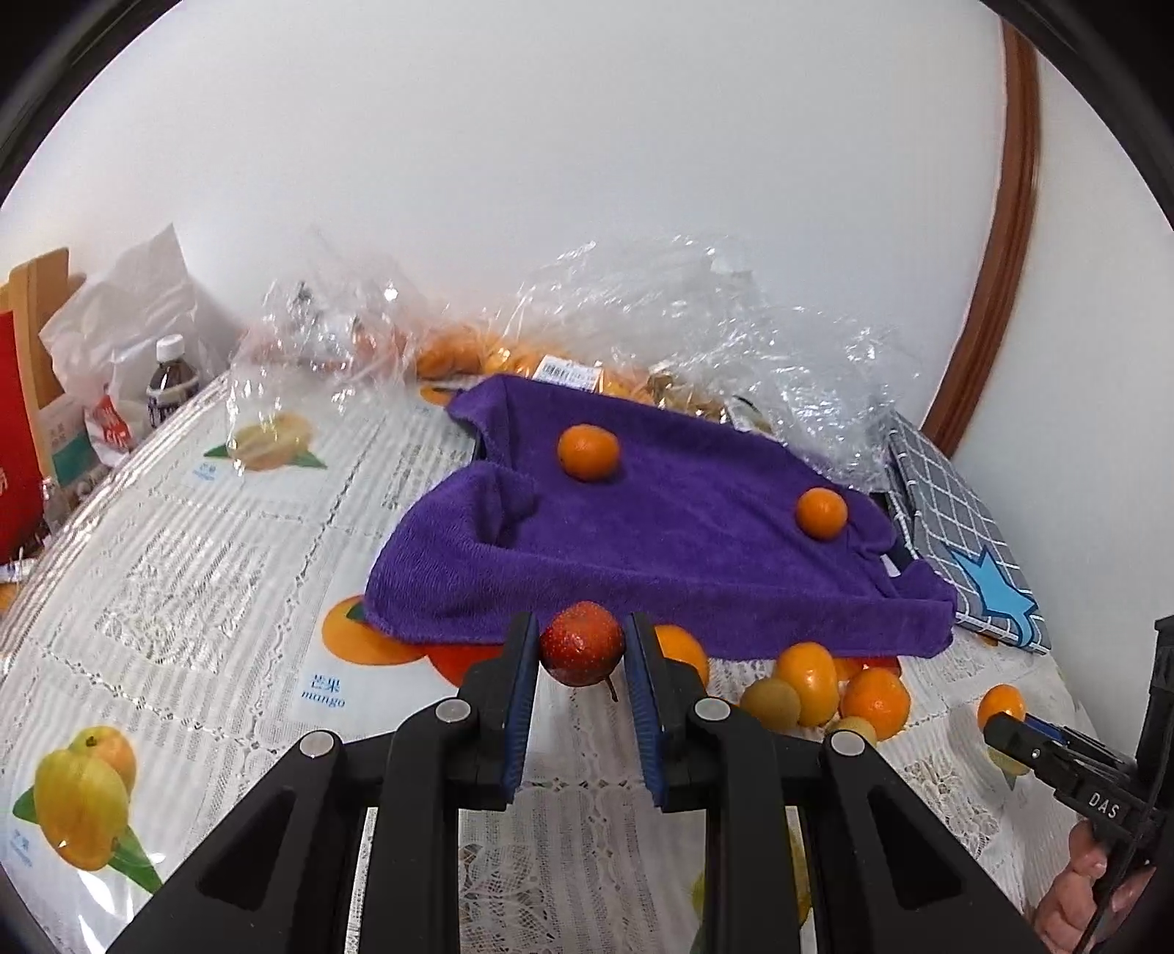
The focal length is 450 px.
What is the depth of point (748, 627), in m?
0.200
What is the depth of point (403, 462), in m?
0.269
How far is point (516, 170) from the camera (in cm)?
38.1
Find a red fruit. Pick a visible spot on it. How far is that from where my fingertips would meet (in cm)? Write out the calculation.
Where the fingertips would meet: at (579, 627), depth ≈ 13.1 cm
Red fruit: at (582, 644), depth ≈ 10.8 cm
Forward = object depth - fingertip depth = 10.8 - 13.1 = -2.3 cm
Right of the fingertips ≈ 0.1 cm
Down from the fingertips ≈ -0.1 cm
Straight-line distance = √(forward² + right² + down²) = √((-2.3)² + 0.1² + (-0.1)²) = 2.3 cm
